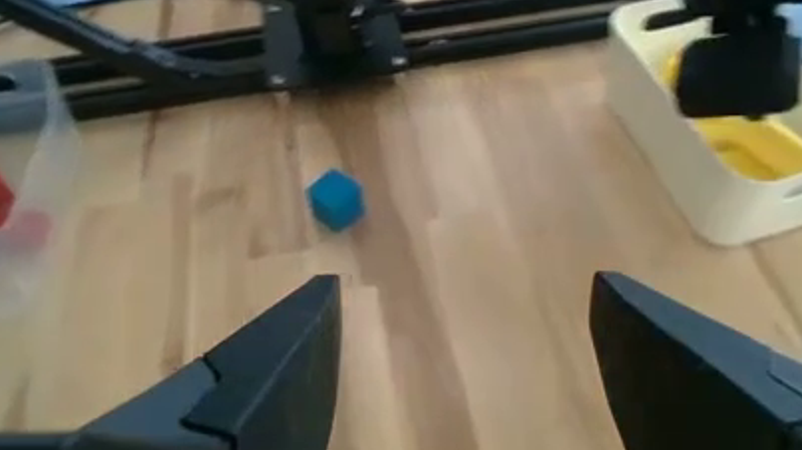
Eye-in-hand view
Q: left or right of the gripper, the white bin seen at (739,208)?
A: Right, judging by the image.
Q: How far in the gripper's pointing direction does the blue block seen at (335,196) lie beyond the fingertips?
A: 34.6 centimeters from the fingertips.
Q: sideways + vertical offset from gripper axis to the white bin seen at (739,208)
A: The alignment correction needed for the white bin seen at (739,208) in gripper coordinates is 20.6 centimeters to the right and 10.7 centimeters down.
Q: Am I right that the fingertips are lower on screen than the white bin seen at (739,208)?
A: Yes.
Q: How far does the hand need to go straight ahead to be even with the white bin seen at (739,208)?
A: About 30.1 centimeters.
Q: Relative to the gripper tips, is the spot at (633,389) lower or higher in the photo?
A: In the photo, the spot at (633,389) appears lower than the gripper tips.
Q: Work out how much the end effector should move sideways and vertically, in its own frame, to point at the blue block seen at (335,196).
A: It's 6.9 centimeters to the left and 11.6 centimeters down in the gripper's frame.
